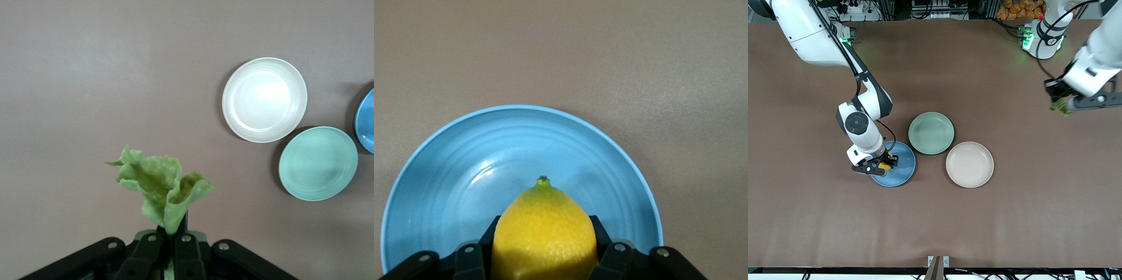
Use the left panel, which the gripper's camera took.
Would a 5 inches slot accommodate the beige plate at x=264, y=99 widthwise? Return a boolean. false
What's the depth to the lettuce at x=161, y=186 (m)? 0.140 meters
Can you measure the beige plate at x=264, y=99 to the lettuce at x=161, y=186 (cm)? 46.7 centimeters
